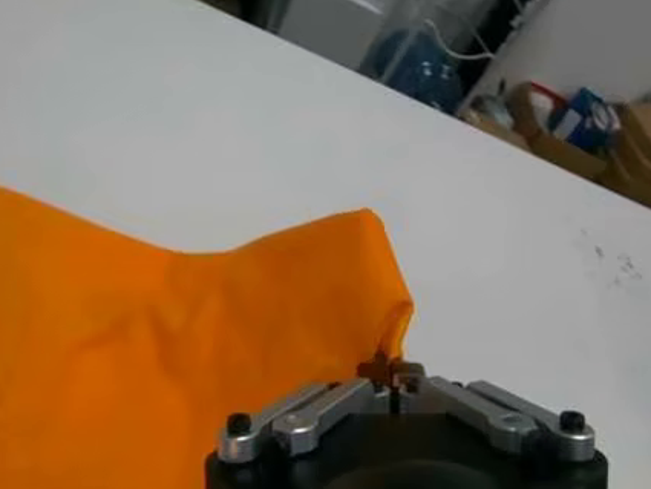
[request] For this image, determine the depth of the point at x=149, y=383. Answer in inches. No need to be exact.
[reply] It's roughly 11 in from the lens.
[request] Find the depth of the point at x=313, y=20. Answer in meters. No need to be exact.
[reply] About 1.57 m.
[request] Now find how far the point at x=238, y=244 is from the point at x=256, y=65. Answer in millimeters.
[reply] They're about 222 mm apart.
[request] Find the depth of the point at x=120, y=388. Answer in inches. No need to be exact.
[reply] About 11 in from the camera.
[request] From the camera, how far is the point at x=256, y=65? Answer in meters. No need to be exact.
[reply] It's about 0.50 m away.
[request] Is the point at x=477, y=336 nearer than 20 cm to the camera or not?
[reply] No.
